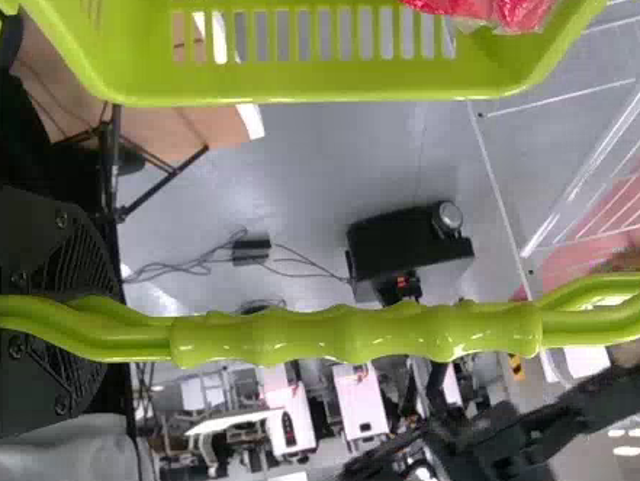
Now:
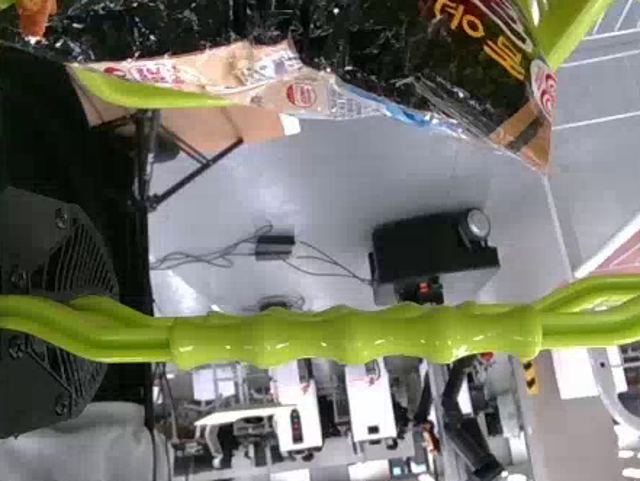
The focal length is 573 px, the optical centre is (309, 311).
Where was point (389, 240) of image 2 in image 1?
[362, 237]
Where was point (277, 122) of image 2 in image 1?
[242, 127]
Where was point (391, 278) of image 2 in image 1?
[368, 275]
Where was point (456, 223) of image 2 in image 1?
[429, 216]
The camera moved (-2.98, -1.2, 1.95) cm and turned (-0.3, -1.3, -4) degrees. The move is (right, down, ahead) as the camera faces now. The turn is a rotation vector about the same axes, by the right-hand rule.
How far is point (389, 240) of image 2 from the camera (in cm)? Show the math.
Same point in image 1: (362, 237)
Lens distortion: small
Corrected for the turn = (362, 237) rotated by (0.3, 1.3, 4) degrees = (380, 238)
Disparity in x = 380 - 389 = -9 px, too small to triangulate
Depth ≈ 274.5 cm
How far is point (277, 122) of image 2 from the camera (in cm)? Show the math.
Same point in image 1: (242, 127)
Lens distortion: small
Corrected for the turn = (242, 127) rotated by (0.3, 1.3, 4) degrees = (268, 120)
Disparity in x = 268 - 277 = -9 px, too small to triangulate
Depth ≈ 163.9 cm
